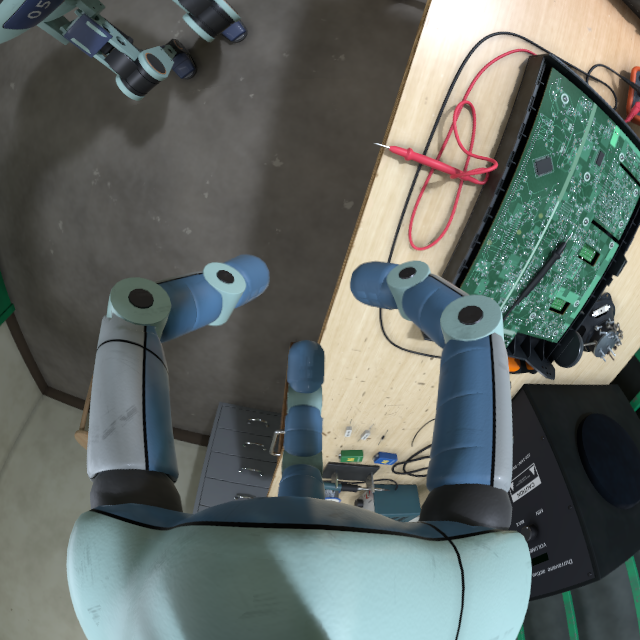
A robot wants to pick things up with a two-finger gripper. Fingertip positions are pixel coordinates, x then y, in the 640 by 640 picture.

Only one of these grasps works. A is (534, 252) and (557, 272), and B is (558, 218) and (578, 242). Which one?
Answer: A

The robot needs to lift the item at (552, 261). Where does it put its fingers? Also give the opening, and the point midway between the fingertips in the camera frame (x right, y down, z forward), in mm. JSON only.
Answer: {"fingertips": [[529, 262], [547, 281]], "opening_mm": 48, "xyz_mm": [257, -56, 294]}

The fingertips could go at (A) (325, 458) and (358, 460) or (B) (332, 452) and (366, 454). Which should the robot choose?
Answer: B

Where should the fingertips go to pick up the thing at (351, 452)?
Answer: [[330, 452], [369, 454]]

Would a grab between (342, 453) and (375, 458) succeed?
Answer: No

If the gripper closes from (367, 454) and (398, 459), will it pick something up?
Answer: Yes

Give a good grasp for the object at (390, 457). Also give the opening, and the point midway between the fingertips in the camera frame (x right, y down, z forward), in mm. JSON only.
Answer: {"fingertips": [[368, 451], [401, 458]], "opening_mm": 87, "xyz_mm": [136, 280, 586]}

